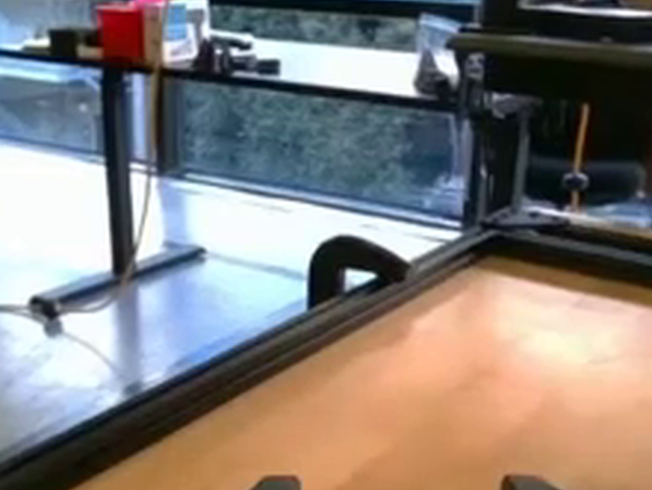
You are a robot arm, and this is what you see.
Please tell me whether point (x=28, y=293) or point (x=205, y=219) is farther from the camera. I think point (x=205, y=219).
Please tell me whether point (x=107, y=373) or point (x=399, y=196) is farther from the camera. I think point (x=399, y=196).
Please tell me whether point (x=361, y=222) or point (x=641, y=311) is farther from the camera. I think point (x=361, y=222).
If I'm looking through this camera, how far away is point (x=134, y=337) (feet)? Depth: 9.0 ft.
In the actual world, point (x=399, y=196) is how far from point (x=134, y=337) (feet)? Best guess: 4.9 ft.
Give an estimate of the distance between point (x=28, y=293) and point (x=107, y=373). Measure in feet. Estimated: 2.1 ft.
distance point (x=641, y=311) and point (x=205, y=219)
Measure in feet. Roughly 10.8 ft.
